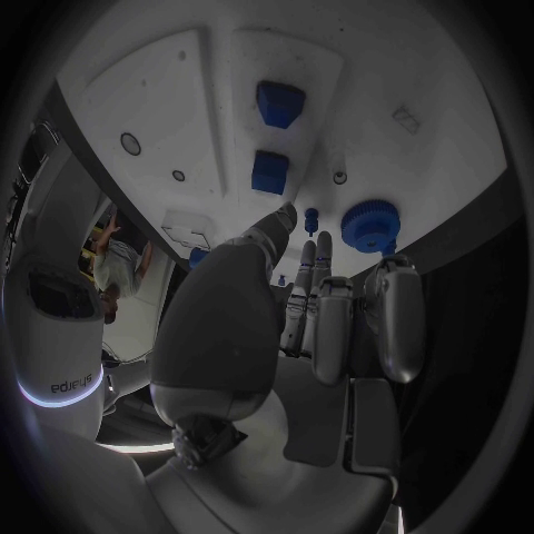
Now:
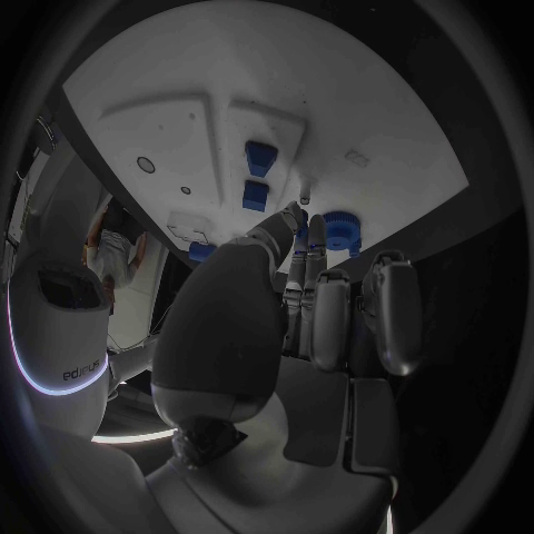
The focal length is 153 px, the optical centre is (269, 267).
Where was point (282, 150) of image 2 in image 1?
[310, 96]
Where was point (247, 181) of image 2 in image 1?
[258, 152]
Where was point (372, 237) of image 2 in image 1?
[409, 234]
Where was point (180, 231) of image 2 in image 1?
[177, 234]
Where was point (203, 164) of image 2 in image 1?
[197, 130]
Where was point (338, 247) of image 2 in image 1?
[372, 248]
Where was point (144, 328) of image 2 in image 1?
[149, 341]
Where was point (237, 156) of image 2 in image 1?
[244, 109]
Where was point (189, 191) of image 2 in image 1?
[183, 177]
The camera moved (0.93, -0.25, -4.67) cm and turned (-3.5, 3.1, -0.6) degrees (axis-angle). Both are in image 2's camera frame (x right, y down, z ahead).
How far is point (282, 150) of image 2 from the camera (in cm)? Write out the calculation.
In image 1: (310, 96)
Lens distortion: too large to triangulate
Depth ≈ 9.9 cm
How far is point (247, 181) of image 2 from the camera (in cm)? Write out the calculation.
In image 1: (258, 152)
Lens distortion: too large to triangulate
Depth ≈ 13.2 cm
